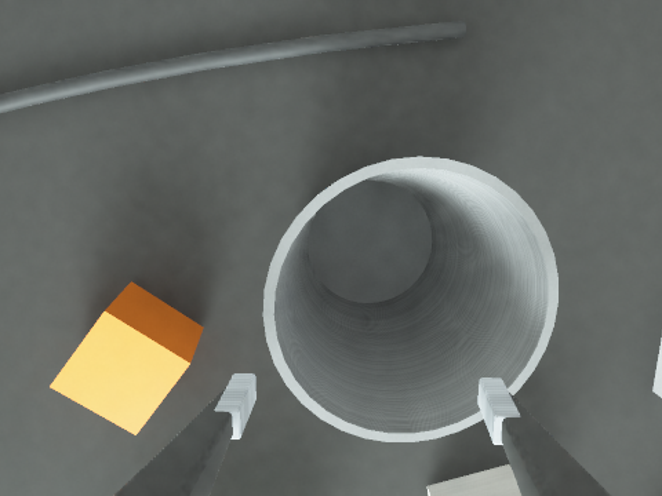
From the lens, the cup located at (410, 298) is about 23.2 centimeters away.
Of the spot at pixel (259, 404) and the spot at pixel (363, 379), the lower depth value goes to the spot at pixel (363, 379).
As far as I can tell, the spot at pixel (402, 419) is 16.8 centimeters from the camera.
The range offset of the spot at pixel (453, 484) beyond the spot at pixel (173, 174) is 4.2 centimeters.
Relative to the camera, the cube located at (130, 358) sits at a depth of 20.2 centimeters.
The spot at pixel (430, 252) is at a depth of 23.5 centimeters.
